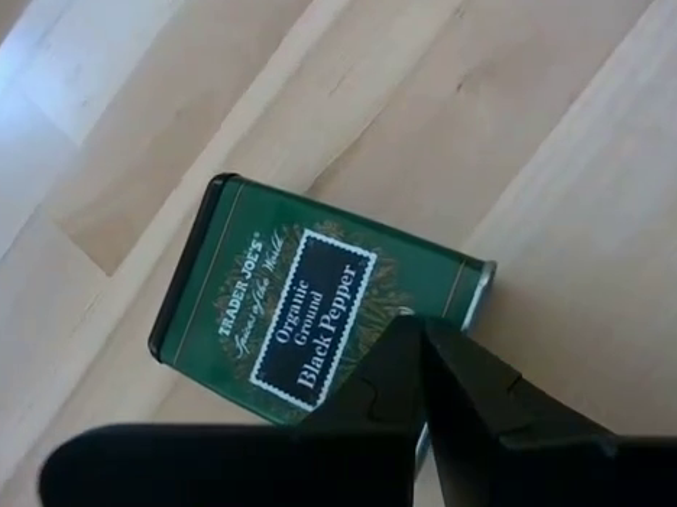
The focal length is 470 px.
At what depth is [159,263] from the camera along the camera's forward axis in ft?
0.56

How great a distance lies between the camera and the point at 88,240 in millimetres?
182

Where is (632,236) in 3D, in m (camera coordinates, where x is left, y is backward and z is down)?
(-0.081, -0.124, -0.005)

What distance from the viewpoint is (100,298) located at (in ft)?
0.58

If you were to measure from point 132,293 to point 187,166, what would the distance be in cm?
5.0

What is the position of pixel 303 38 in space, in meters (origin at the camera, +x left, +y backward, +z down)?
(0.012, -0.163, -0.074)

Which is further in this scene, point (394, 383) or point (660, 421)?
point (660, 421)

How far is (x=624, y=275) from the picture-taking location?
0.12m

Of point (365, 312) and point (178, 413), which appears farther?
point (178, 413)

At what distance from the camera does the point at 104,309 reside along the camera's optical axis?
0.18 meters

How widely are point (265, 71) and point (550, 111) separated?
0.314ft

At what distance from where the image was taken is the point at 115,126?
0.18 m

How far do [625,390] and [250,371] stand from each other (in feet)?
0.33

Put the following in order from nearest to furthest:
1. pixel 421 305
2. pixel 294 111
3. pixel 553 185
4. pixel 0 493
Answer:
pixel 421 305, pixel 553 185, pixel 294 111, pixel 0 493

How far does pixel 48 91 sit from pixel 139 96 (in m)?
0.04

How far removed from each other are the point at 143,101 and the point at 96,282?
70 millimetres

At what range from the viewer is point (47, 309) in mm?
184

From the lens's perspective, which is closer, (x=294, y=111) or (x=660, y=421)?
(x=660, y=421)

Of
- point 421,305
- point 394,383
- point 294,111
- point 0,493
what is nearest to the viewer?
point 394,383

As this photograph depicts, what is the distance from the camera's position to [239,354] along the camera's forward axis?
0.404 ft

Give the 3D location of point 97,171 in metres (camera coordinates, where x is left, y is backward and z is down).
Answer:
(0.092, -0.184, -0.031)

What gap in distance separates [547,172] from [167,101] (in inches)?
5.35

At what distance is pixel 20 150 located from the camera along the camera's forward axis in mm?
197
